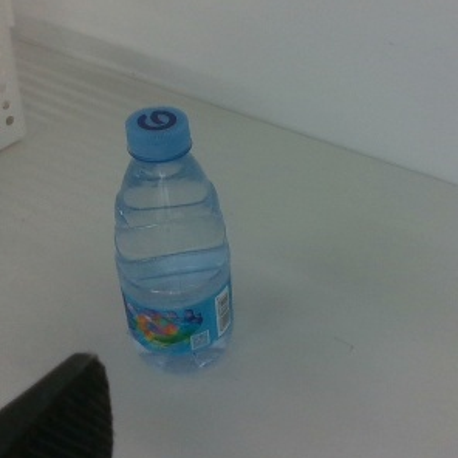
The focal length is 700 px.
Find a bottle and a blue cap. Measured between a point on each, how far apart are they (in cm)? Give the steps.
Bottle: at (172, 246), depth: about 36.7 cm
Blue cap: at (158, 138), depth: about 33.7 cm
Offset across the image: about 5.4 cm
Depth offset = 36.7 - 33.7 = 3.0 cm
Distance = sqrt(offset across the image^2 + depth offset^2) = sqrt(5.4^2 + 3.0^2) = 6.2 cm
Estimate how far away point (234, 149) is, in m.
0.641
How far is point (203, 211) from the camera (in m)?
0.368
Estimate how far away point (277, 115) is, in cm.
67.9
